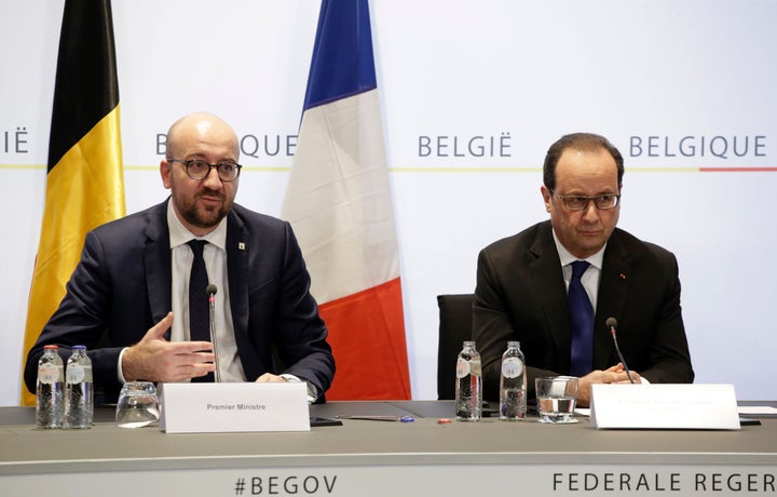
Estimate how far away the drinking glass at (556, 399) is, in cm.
527.3
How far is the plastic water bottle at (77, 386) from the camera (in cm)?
479.6
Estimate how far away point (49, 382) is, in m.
4.87
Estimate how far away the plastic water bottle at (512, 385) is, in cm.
536.2
